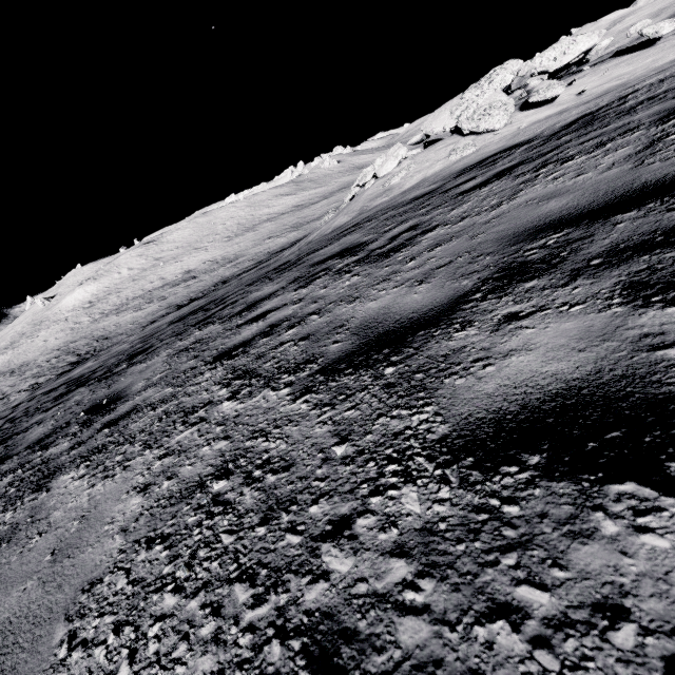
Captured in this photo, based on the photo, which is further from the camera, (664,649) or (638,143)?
(638,143)

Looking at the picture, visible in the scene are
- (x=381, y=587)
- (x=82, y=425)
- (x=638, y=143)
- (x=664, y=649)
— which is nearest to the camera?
(x=664, y=649)

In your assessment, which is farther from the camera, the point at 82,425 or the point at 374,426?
the point at 82,425

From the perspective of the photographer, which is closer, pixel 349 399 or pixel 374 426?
pixel 374 426

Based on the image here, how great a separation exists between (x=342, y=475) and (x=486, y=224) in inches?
111

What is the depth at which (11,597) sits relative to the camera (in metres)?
1.57

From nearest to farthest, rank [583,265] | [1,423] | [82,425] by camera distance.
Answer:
1. [583,265]
2. [82,425]
3. [1,423]

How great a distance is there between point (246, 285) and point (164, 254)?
2576 inches

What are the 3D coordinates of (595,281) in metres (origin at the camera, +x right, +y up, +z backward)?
(1.14, 0.25, -1.50)

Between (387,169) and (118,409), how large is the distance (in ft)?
35.9

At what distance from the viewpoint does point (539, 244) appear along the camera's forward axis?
2.15 m

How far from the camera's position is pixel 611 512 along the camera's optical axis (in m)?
0.71

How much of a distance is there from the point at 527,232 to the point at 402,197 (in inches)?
245

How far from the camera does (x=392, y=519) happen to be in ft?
3.16

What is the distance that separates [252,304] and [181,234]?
3035 inches

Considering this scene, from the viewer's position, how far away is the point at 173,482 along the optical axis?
177 centimetres

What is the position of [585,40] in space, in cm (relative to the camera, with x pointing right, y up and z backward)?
(706, 844, -959)

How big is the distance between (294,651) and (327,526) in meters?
0.31

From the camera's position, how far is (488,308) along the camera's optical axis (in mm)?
1746

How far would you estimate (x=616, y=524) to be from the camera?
2.25 ft

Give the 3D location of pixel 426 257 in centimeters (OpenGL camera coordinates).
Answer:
(83, 74, -314)

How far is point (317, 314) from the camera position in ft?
10.7

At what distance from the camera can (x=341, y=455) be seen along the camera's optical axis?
1.31m
